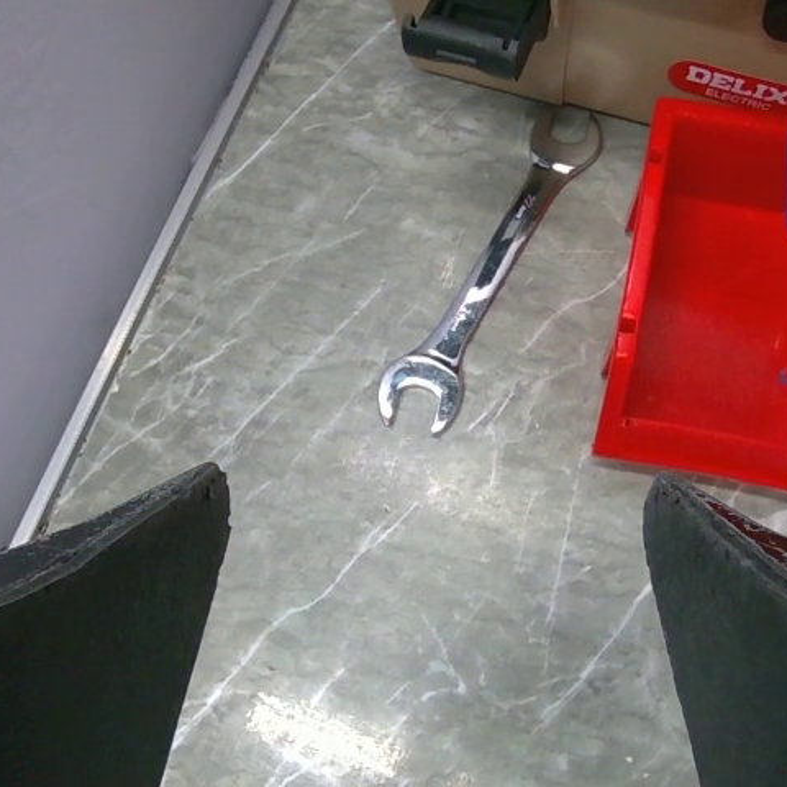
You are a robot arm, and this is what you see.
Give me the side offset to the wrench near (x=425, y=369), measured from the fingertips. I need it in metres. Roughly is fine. Left by 0.02 m
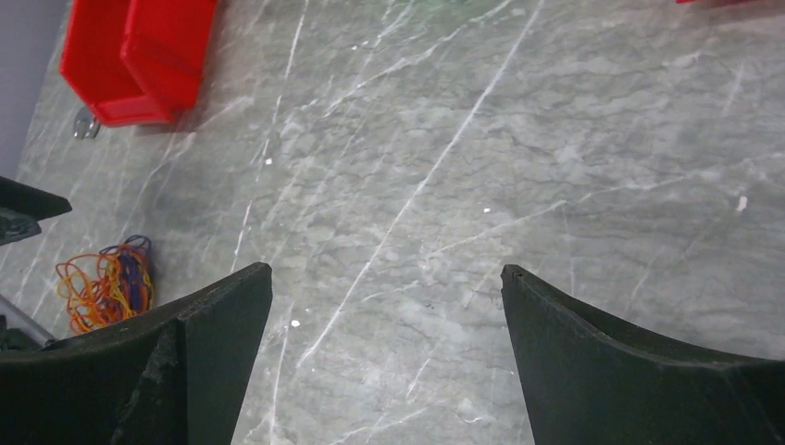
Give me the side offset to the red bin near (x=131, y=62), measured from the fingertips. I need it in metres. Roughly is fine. Left by 0.23 m
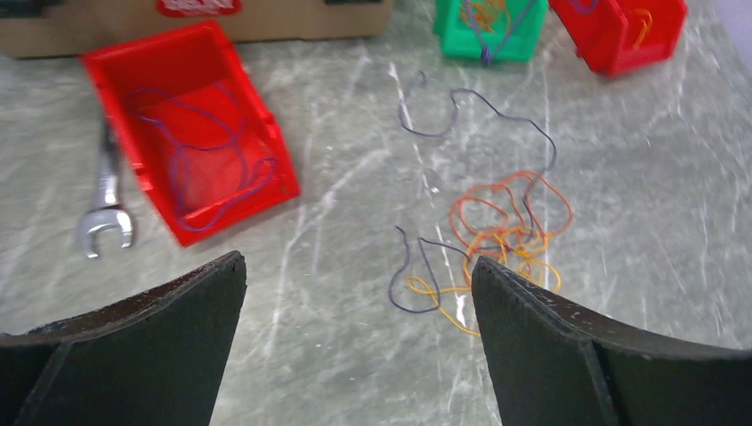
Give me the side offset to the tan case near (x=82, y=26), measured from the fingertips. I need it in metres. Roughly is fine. Left by 0.28 m
